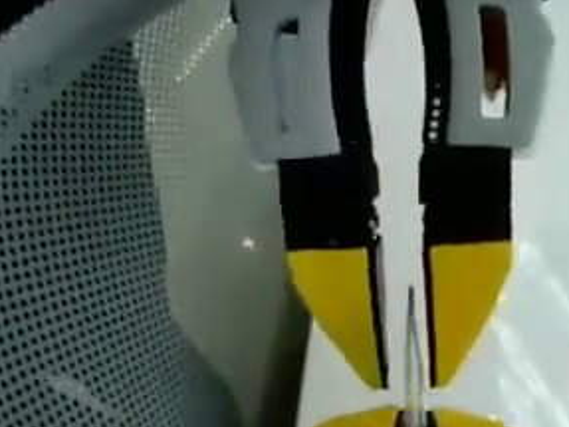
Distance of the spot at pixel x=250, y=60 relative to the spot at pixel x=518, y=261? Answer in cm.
21.7

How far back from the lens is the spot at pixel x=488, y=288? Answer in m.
0.092

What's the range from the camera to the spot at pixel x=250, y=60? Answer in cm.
9.8

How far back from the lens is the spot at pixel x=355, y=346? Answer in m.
0.110

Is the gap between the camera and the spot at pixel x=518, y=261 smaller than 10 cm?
no

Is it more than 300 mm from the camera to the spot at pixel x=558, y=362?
no

